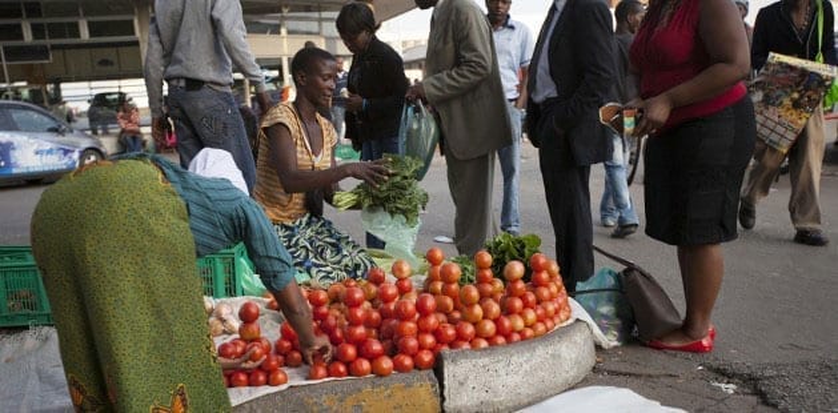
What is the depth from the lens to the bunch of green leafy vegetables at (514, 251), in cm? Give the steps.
Opposite edges: (486, 250), (541, 250)
Actual size parallel to the image plane: about 28.2 cm
Size in pixels = 541 - 486 = 55 px
Focal length: about 690 px
Depth = focal length * actual size / size in pixels = 690 * 28.2 / 55 = 353.8 cm
